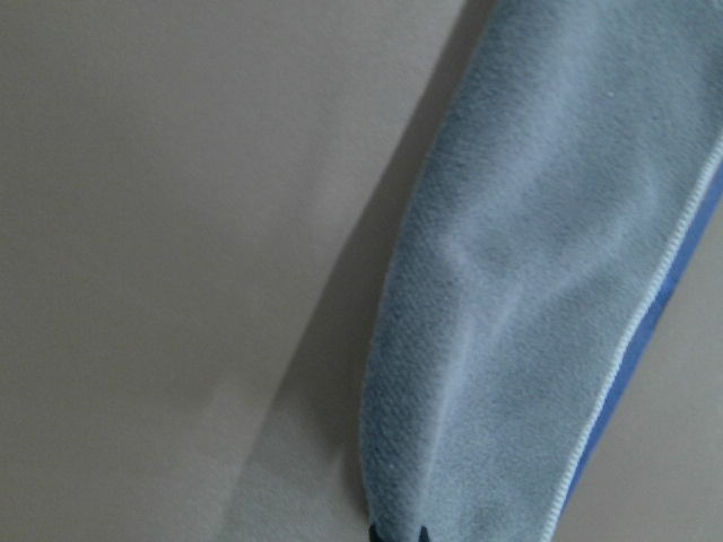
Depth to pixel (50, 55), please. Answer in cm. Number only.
13.6

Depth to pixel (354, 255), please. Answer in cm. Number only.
17.3

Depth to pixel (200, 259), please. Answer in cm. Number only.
15.6

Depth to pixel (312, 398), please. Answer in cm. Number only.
17.4

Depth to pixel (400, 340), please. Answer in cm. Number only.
16.4

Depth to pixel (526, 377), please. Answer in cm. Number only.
19.5

